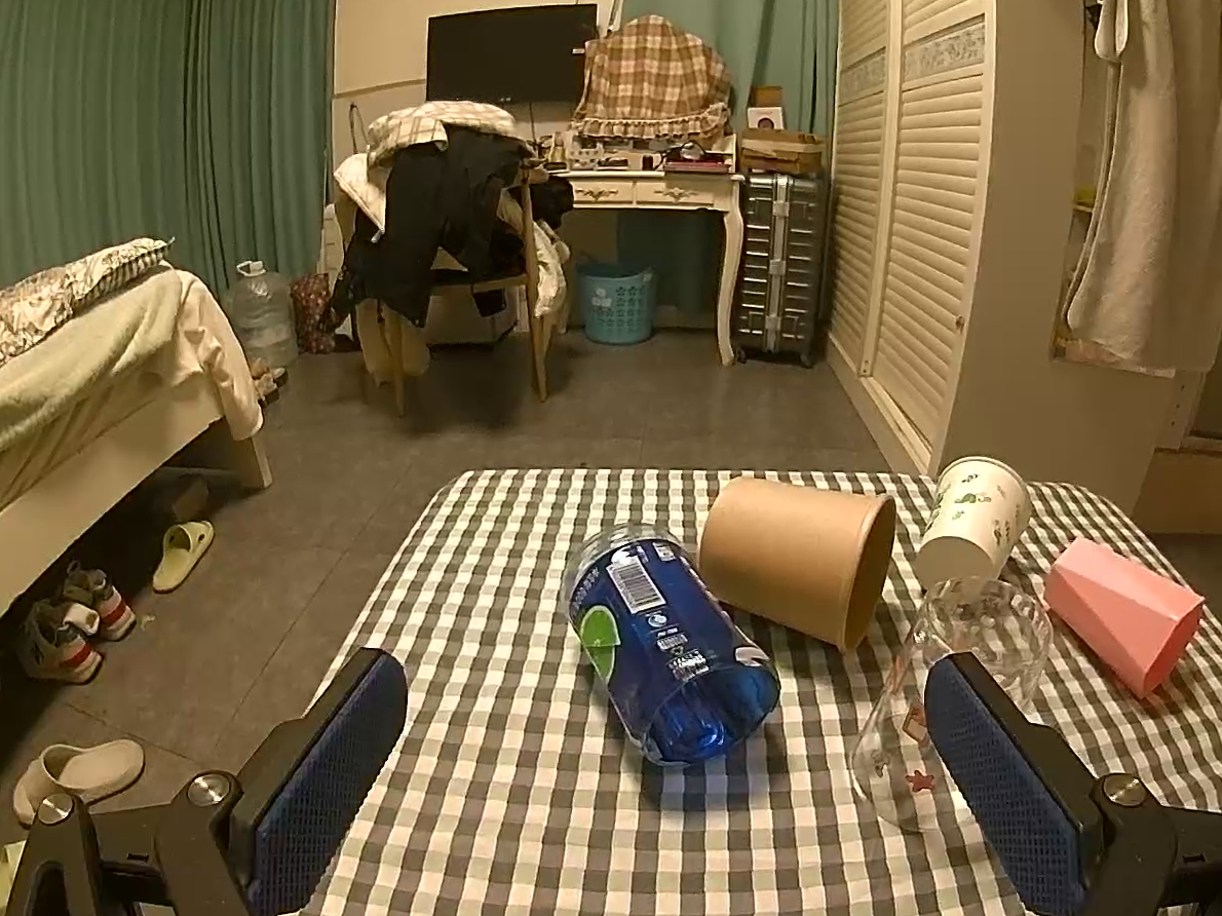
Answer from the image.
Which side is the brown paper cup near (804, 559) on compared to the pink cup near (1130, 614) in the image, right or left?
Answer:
left
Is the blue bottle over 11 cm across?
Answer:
no
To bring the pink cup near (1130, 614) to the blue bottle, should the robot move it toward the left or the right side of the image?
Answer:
left
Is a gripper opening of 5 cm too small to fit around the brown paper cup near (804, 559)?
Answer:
yes
